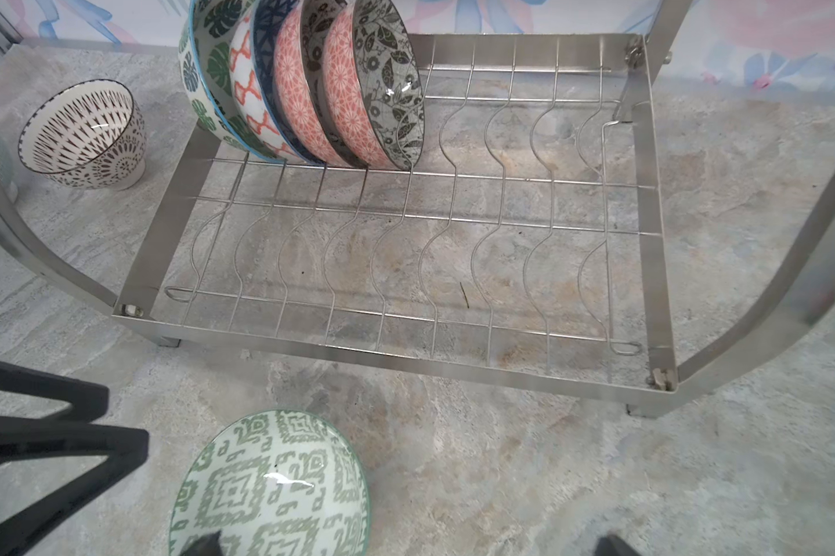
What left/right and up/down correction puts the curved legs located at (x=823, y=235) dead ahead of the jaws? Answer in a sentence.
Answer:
Centering the claw on the curved legs located at (x=823, y=235) means moving it 14.4 centimetres to the right and 5.5 centimetres up.
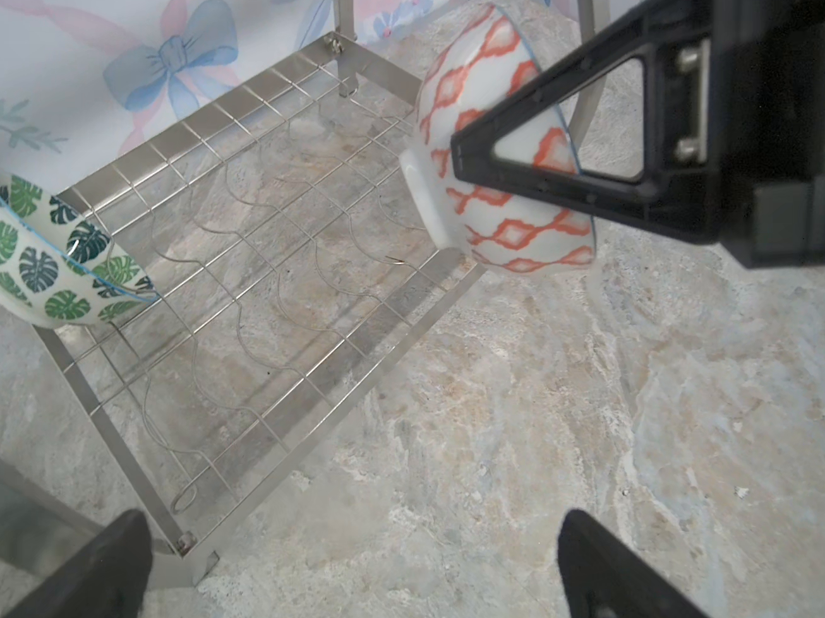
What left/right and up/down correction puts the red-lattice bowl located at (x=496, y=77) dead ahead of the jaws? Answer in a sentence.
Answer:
Centering the claw on the red-lattice bowl located at (x=496, y=77) means moving it 5.1 centimetres to the right and 8.2 centimetres up.
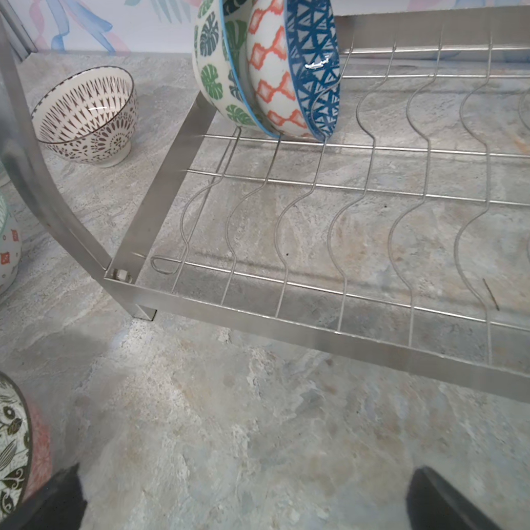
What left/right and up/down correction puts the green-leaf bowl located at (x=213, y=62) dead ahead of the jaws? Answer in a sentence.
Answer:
Centering the claw on the green-leaf bowl located at (x=213, y=62) means moving it 1.9 centimetres to the left and 11.2 centimetres up.
